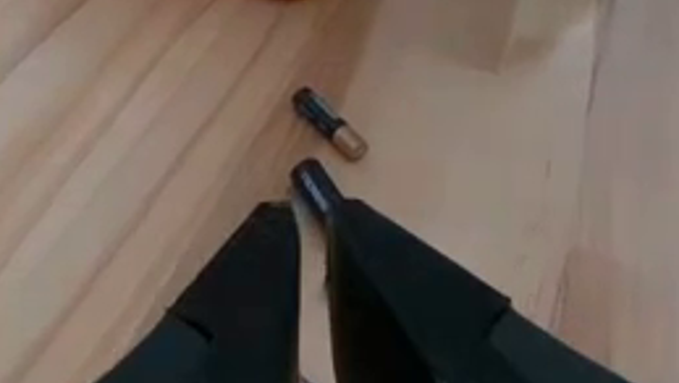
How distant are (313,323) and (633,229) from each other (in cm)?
15.4

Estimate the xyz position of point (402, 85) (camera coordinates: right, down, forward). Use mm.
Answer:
(30, -53, 424)

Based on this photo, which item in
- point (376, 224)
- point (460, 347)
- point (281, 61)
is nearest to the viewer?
point (460, 347)

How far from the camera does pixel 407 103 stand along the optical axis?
0.415 metres

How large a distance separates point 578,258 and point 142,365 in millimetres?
321

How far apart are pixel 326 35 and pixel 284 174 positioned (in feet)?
0.357

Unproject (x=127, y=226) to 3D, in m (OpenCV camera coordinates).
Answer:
(-0.083, 0.014, 0.328)

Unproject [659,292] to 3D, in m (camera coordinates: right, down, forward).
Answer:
(0.125, 0.039, 0.363)

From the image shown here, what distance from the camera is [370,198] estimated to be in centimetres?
36.6

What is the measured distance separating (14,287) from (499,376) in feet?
0.871

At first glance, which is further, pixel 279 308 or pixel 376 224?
pixel 376 224

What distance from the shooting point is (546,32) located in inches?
19.07

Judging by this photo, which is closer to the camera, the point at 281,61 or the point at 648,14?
the point at 281,61

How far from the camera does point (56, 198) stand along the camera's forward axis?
1.081 feet

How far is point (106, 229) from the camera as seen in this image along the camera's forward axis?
12.78 inches

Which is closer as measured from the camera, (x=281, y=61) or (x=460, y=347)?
(x=460, y=347)

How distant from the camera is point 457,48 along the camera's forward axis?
455 mm

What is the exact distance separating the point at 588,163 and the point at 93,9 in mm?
253

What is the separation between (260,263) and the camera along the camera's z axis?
0.086 meters

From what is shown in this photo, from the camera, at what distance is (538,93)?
17.42 inches

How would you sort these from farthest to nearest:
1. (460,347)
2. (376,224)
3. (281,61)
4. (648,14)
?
(648,14), (281,61), (376,224), (460,347)

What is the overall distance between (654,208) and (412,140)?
0.109m

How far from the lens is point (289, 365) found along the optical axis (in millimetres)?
72
